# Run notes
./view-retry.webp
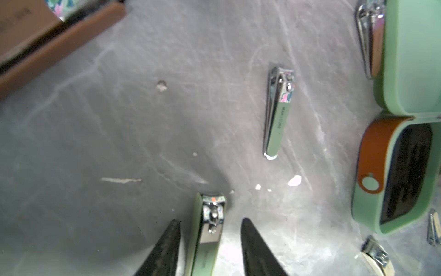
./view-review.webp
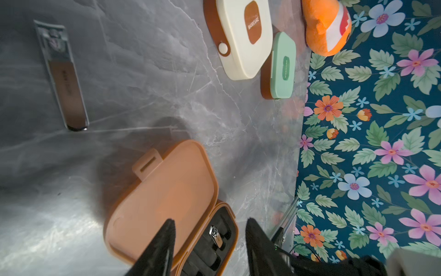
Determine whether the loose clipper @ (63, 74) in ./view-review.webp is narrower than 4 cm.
Yes.
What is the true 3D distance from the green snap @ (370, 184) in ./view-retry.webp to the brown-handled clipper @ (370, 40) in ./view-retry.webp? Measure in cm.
~11.6 cm
